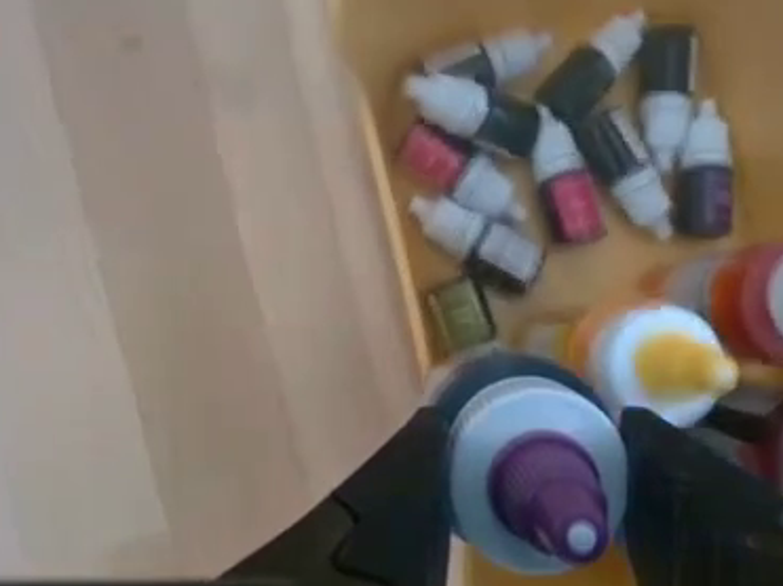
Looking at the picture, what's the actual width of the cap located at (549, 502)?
0.014 m
